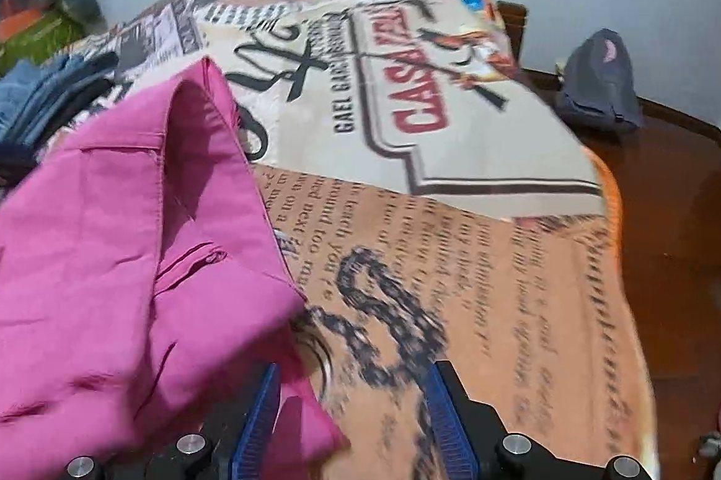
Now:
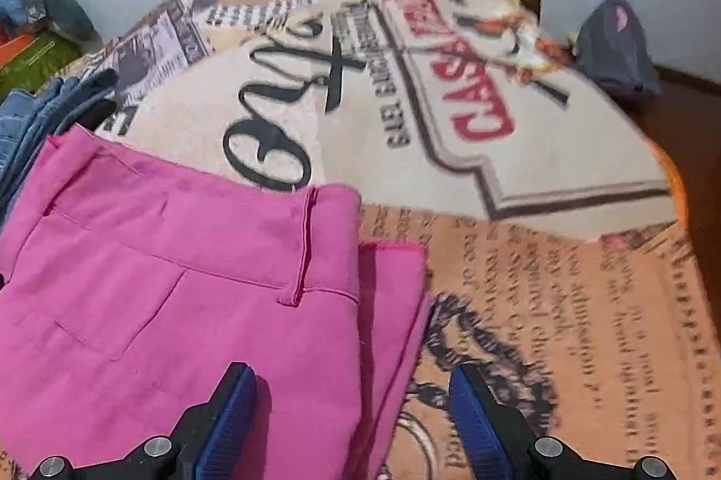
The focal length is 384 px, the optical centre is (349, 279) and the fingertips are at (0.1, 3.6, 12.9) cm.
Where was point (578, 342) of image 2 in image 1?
[476, 298]
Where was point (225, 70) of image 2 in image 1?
[211, 60]
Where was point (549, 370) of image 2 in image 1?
[444, 318]
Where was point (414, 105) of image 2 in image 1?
[363, 100]
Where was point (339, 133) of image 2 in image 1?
[295, 118]
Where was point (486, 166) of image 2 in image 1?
[415, 153]
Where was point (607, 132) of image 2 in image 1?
[540, 134]
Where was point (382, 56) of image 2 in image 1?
[344, 59]
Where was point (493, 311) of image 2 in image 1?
[401, 265]
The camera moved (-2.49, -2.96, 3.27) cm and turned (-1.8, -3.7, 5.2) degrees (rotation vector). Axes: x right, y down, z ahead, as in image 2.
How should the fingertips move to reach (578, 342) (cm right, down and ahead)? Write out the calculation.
Same point in image 1: (476, 298)
Lens distortion: too large to triangulate
Depth ≈ 14.4 cm
Right of the camera ≈ 9.9 cm
Down from the camera ≈ 2.8 cm
From the fingertips = (right, down, depth) − fingertips = (9.9, 2.8, 14.4) − (0.1, 3.6, 12.9) = (9.8, -0.8, 1.5) cm
If I closed now, would that point be between the fingertips? no
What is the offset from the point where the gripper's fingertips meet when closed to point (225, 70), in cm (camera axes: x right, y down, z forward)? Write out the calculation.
Same point in image 1: (211, 60)
Lens distortion: too large to triangulate
Depth ≈ 23.2 cm
Right of the camera ≈ -8.8 cm
Down from the camera ≈ -14.8 cm
From the fingertips = (right, down, depth) − fingertips = (-8.8, -14.8, 23.2) − (0.1, 3.6, 12.9) = (-8.9, -18.4, 10.3) cm
If I closed now, would that point be between the fingertips? no
